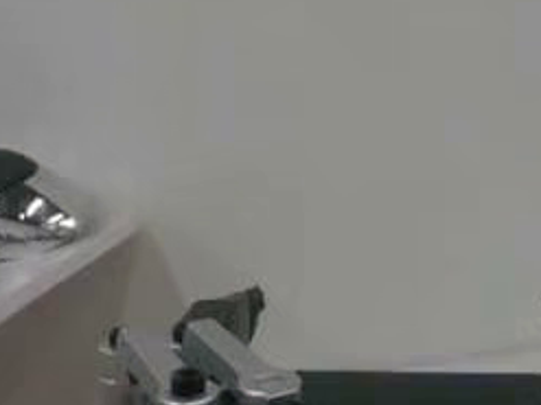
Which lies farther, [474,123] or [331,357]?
[331,357]

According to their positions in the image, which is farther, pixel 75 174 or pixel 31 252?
pixel 75 174

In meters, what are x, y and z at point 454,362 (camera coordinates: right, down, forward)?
(0.189, 0.162, 0.733)

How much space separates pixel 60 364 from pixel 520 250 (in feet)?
1.752

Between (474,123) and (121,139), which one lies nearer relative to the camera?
(474,123)

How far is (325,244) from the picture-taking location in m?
0.757

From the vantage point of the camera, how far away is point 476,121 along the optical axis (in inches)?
26.84

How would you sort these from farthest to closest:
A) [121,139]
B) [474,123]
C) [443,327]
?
[121,139]
[443,327]
[474,123]

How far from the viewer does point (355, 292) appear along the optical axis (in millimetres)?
759

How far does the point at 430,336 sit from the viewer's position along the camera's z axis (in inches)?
29.38

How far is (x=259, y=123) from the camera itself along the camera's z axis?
0.749 meters

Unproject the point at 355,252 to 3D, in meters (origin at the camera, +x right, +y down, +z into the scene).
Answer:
(0.090, 0.051, 0.749)

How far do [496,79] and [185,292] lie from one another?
1.320 ft

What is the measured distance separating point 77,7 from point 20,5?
0.220ft

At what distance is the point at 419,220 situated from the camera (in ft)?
2.368

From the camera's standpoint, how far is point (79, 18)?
0.784 m

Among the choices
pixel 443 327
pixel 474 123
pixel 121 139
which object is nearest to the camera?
pixel 474 123

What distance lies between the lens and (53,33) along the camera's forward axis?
2.615 ft

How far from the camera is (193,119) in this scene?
77.0 centimetres

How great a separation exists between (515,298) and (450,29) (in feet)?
0.909

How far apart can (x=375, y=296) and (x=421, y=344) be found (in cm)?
6.9

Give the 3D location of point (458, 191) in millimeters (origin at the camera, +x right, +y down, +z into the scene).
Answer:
(188, -10, 703)

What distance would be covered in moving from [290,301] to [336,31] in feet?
0.941
